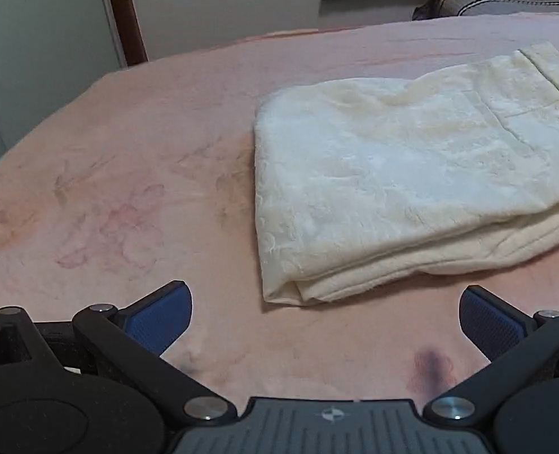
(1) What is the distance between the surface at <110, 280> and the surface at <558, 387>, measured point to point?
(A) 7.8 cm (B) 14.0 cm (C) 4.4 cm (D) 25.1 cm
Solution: (D)
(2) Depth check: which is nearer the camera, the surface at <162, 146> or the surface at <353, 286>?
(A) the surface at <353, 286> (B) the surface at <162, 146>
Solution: (A)
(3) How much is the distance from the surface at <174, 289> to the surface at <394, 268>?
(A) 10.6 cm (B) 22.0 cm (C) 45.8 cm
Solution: (A)
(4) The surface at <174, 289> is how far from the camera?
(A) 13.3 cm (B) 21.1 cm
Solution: (A)
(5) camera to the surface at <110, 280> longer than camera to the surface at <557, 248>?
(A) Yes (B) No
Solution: (A)
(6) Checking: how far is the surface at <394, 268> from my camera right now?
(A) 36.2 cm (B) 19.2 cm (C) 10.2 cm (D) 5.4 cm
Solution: (B)
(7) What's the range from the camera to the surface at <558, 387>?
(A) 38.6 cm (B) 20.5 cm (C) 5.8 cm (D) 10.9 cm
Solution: (C)
